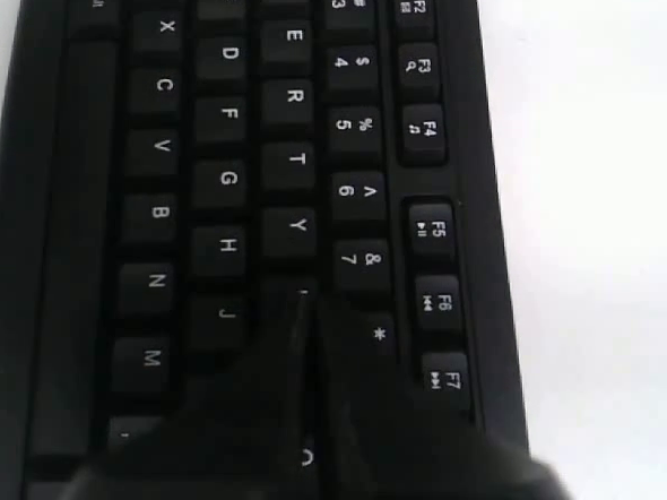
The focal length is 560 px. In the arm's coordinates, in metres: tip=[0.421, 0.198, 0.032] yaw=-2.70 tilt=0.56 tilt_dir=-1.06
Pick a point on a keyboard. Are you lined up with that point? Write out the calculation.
Keyboard: pixel (235, 132)
Where the gripper would land: (311, 355)
Offset right in the picture ~ -0.023 m
Offset up in the picture ~ 0.059 m
Picture right, in the arm's axes = (cos(yaw), sin(yaw)) = (cos(-2.70), sin(-2.70)) = (-0.904, -0.427)
Picture up, in the arm's axes = (-sin(yaw), cos(yaw)) = (0.427, -0.904)
Move = offset right * picture right + offset up * picture up = -0.023 * (-0.904, -0.427) + 0.059 * (0.427, -0.904) = (0.046, -0.044) m
Goal = tip + move = (0.421, 0.198) + (0.046, -0.044) = (0.467, 0.154) m
Length of the move = sqrt(0.046**2 + (-0.044)**2) = 0.064 m
Lined up (within 0.02 m)? 0.064 >= 0.02, so no
